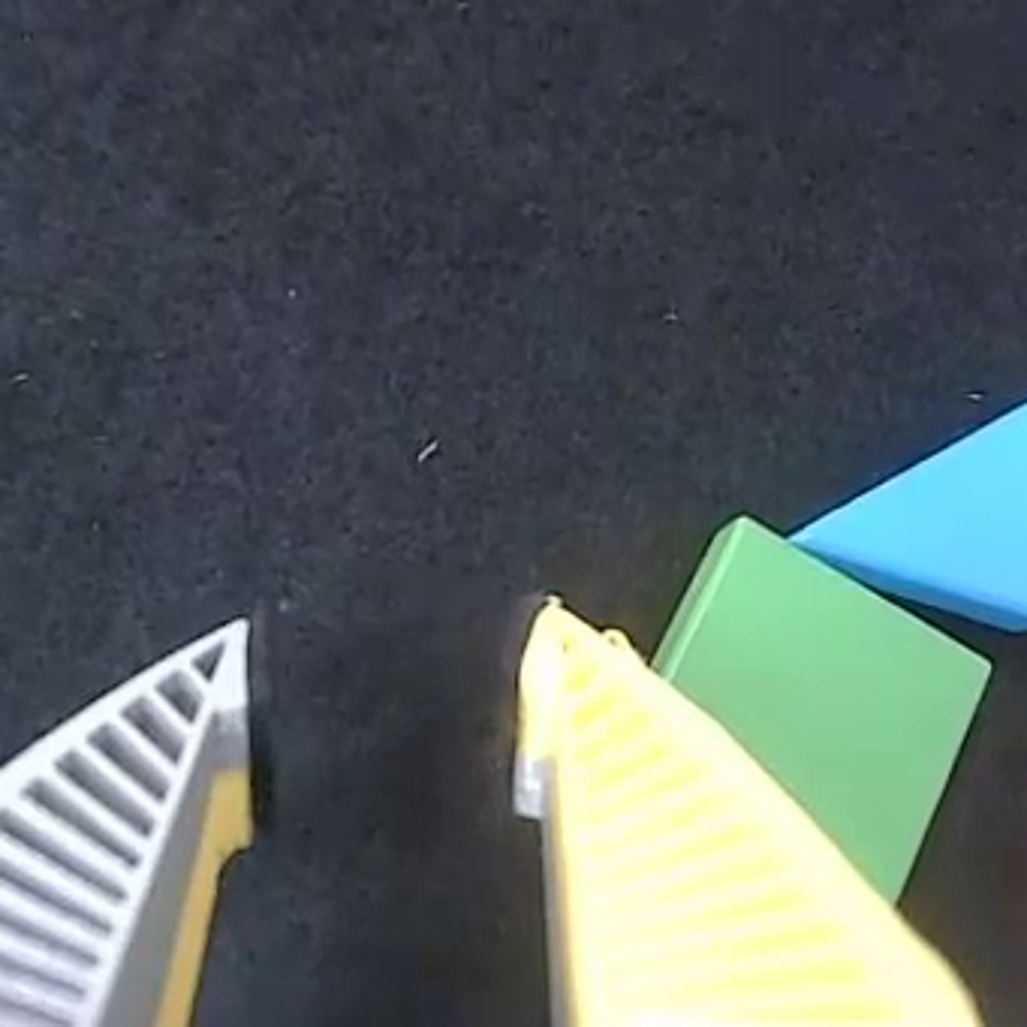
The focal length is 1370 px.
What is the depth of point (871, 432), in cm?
18.2
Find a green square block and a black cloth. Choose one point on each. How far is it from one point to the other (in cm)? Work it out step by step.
Green square block: pixel (847, 700), depth ≈ 15.9 cm
Black cloth: pixel (31, 206), depth ≈ 17.8 cm
Difference across the image ≈ 11.6 cm
Depth difference = 17.8 − 15.9 = 1.9 cm
Straight-line distance = √(difference across the image² + depth difference²) = √(11.6² + 1.9²) = 11.8 cm
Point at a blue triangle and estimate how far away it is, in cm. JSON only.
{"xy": [962, 534], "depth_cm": 17.2}
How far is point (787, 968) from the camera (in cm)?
8.8
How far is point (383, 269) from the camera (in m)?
0.181
